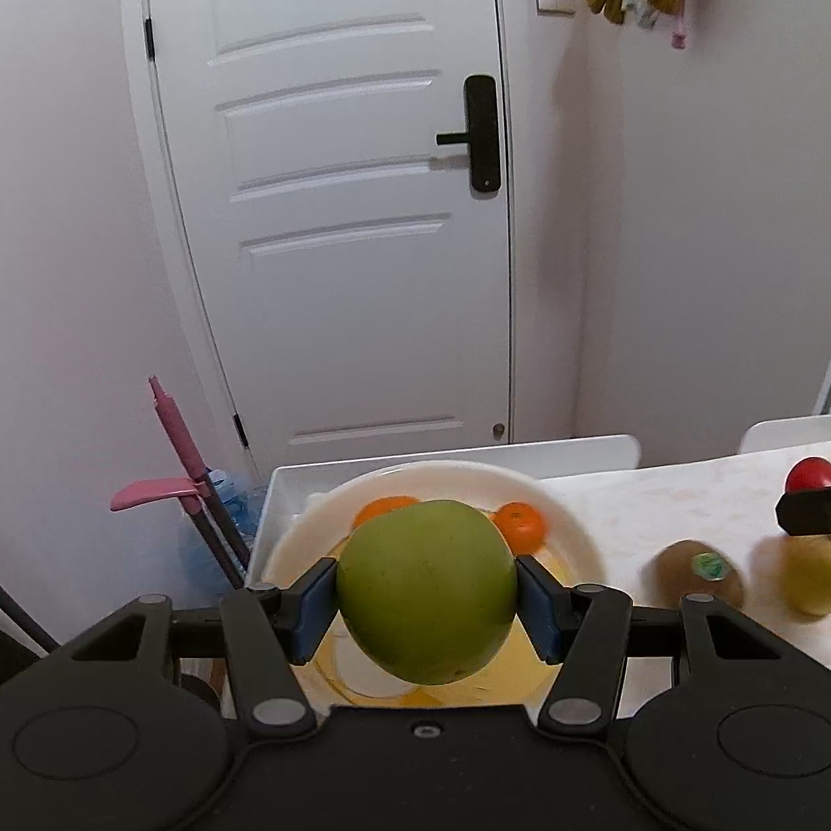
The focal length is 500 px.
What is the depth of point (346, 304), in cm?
117.5
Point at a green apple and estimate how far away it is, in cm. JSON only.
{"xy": [425, 574], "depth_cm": 11.9}
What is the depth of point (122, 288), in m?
0.857
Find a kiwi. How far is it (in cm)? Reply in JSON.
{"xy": [689, 565], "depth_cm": 26.2}
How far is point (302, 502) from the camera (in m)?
0.352
